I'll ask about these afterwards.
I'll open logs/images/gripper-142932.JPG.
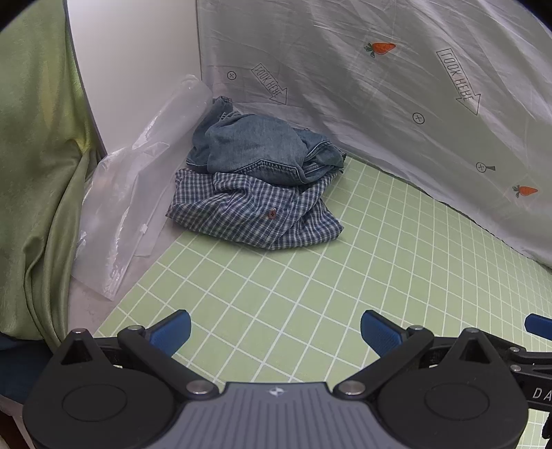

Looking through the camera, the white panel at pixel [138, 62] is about 14.3 inches away.
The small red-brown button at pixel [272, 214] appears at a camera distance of 14.2 inches.
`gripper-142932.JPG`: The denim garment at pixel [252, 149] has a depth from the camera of 16.5 inches.
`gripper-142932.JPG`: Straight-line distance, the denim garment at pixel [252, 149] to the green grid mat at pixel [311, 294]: 10.1 inches.
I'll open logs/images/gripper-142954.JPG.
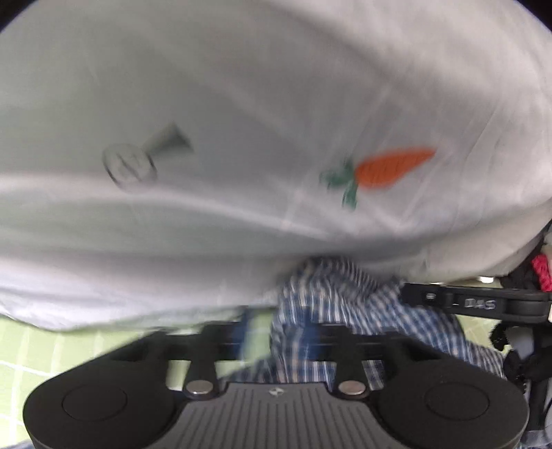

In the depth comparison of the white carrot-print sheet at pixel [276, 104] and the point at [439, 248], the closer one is the white carrot-print sheet at pixel [276, 104].
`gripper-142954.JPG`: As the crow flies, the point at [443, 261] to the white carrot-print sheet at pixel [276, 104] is 10.4 inches.
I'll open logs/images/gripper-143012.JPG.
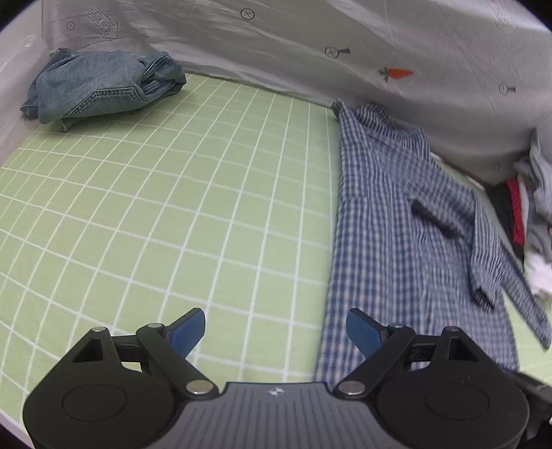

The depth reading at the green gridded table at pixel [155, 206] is 10.2 inches.
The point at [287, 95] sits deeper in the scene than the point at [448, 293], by 7.2 inches.
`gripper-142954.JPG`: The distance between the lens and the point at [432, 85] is 4.3 inches.
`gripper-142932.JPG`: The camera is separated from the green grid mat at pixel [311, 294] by 13.1 inches.
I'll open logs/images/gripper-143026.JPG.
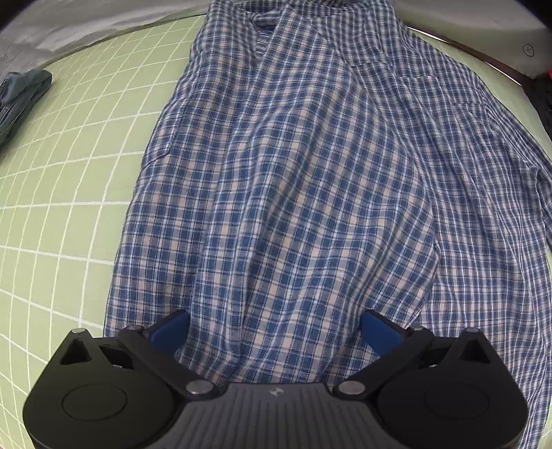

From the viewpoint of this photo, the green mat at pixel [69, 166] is 7.9 inches away.
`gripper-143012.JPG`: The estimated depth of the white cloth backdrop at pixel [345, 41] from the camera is 15.0 inches.
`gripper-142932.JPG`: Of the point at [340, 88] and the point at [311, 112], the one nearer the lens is the point at [340, 88].
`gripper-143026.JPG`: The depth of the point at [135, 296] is 5.9 inches.
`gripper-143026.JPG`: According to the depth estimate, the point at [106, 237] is 7.1 inches from the camera.
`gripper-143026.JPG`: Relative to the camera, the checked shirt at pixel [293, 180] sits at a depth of 6.7 inches.
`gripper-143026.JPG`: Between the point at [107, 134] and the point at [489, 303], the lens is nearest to the point at [489, 303].
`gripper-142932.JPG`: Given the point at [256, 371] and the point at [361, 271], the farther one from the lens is the point at [361, 271].
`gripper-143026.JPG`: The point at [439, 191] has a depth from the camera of 7.9 inches.
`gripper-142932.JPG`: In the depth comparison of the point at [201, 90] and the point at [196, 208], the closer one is the point at [196, 208].
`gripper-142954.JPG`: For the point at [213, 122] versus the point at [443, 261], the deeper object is the point at [443, 261].
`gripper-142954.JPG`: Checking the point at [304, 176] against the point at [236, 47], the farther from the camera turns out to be the point at [304, 176].
